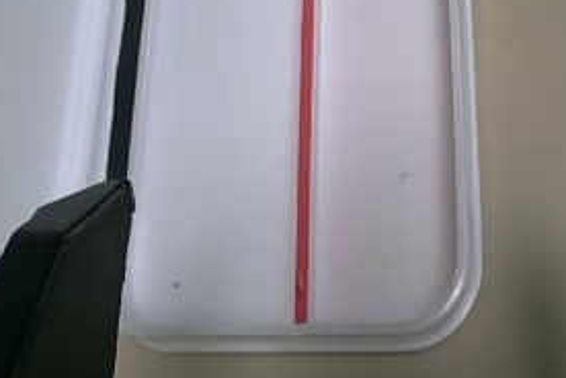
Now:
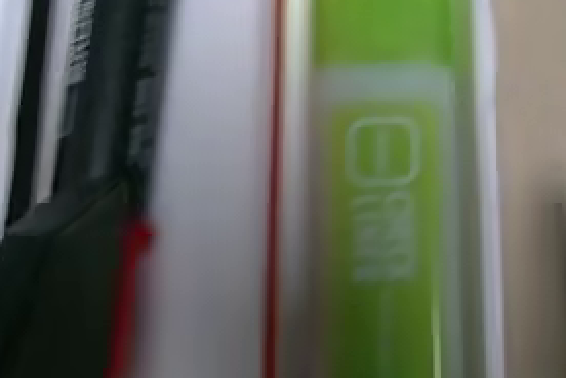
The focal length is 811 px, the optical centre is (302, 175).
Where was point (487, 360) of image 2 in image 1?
[466, 131]
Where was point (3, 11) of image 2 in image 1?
out of view
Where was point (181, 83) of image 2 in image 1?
out of view
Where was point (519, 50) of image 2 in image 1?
out of view
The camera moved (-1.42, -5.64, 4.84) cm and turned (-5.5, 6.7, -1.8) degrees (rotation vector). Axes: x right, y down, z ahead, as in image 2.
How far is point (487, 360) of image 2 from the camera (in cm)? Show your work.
Match in image 1: (466, 131)
Lens distortion: small
Corrected for the turn = (466, 131) rotated by (5.5, -6.7, 1.8) degrees = (373, 57)
Parallax in y = 57 - 360 = -303 px
Pixels from centre = 57 - 175 = -118 px
Depth = (focal length × move down - pixels from centre × move ahead) / parallax = (811 × (-5.64) - (-118) × 4.84) / (-303) = (-4574.04 - (-571.12)) / (-303) = -4002.92 / (-303) = 13.2 cm
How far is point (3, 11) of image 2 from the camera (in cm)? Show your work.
Match in image 1: out of view, so can't triangulate
Estimated depth ≈ 15.2 cm
